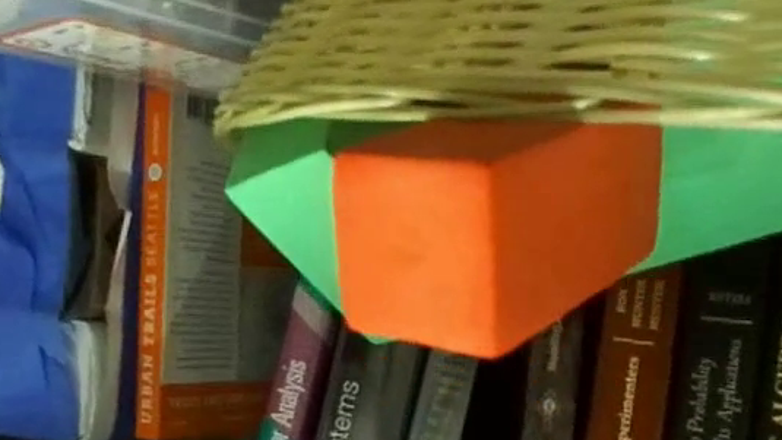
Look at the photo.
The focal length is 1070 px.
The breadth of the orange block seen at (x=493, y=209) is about 4.6cm.
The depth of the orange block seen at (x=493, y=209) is 18.7cm.
